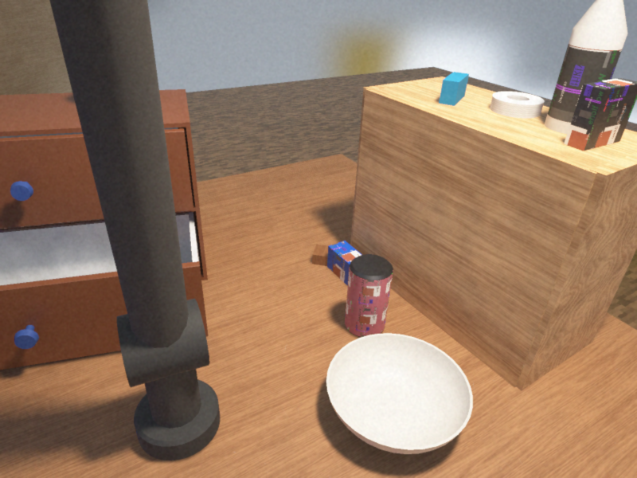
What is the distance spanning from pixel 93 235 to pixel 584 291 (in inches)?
30.05

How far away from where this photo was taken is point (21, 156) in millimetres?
647

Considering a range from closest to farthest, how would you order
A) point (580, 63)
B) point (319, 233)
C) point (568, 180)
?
point (568, 180), point (580, 63), point (319, 233)

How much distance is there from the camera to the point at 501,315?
646mm

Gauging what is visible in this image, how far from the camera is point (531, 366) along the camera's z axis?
0.632m

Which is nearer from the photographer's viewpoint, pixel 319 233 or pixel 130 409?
pixel 130 409

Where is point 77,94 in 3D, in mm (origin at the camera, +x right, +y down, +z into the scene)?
(-166, -99, 317)

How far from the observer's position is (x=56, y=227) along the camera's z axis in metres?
0.768

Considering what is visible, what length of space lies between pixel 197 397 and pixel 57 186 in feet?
1.249

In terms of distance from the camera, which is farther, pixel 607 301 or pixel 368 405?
pixel 607 301

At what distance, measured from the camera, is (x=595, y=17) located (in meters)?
0.536

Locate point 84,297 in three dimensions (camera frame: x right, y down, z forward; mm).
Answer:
(-315, 79, 622)

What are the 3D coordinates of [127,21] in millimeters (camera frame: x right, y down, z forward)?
(-121, -138, 293)

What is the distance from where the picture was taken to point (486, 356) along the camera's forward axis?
27.23 inches

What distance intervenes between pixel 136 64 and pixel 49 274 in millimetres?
632

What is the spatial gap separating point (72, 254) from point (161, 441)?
41.8cm

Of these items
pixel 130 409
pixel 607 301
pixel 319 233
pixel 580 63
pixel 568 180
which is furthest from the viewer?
pixel 319 233

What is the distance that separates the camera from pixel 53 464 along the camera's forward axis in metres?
0.540

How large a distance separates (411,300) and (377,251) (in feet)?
0.359

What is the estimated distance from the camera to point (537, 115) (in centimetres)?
65.7

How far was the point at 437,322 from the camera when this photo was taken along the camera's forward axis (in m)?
0.764

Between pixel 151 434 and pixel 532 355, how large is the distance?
49.6 centimetres
